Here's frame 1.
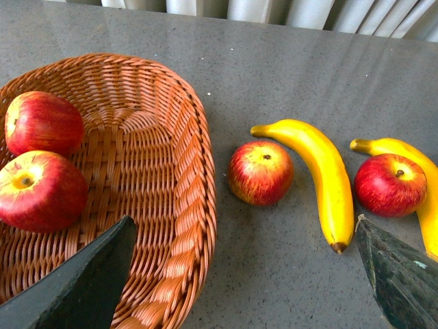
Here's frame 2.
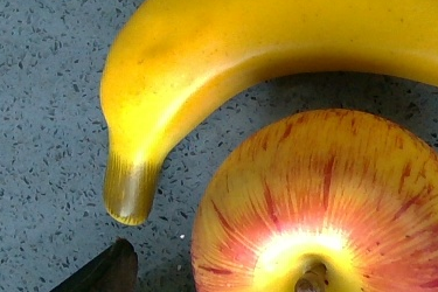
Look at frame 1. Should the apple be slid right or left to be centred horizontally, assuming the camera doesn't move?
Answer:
right
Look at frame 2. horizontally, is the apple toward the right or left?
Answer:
right
